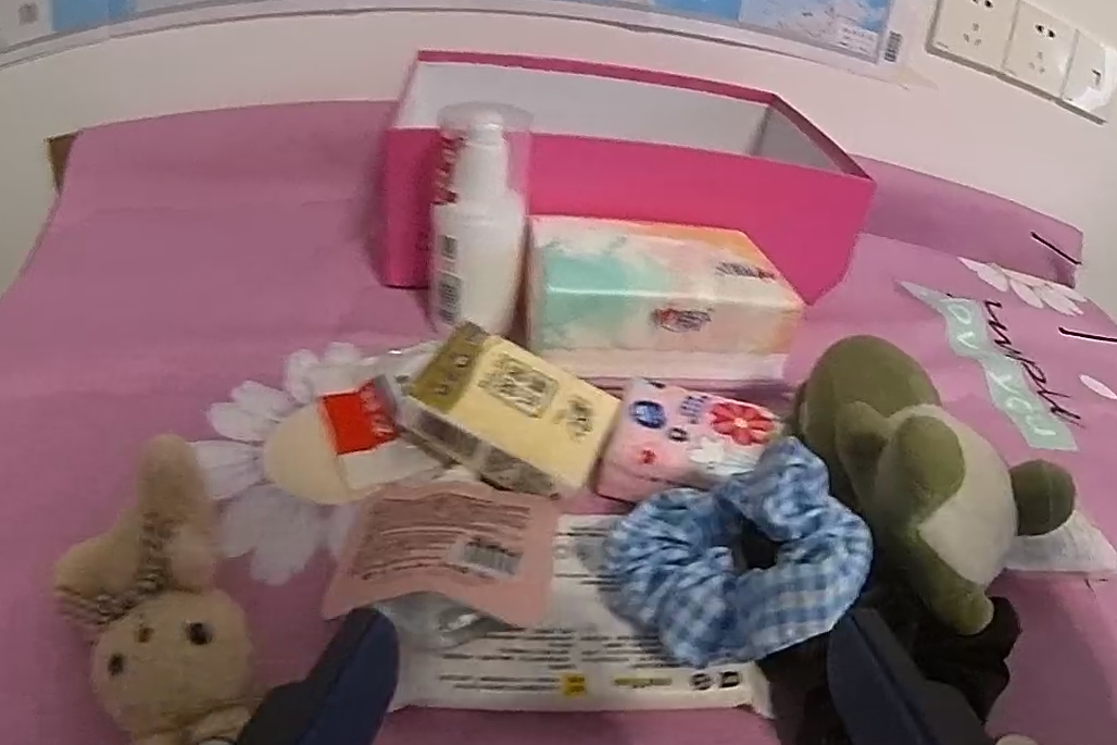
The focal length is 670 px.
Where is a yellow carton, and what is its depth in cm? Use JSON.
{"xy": [513, 417], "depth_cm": 24.4}
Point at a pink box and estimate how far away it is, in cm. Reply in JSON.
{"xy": [773, 176], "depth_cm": 34.3}
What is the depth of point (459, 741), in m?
0.178
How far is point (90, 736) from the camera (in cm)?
14.6
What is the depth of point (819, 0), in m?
0.446
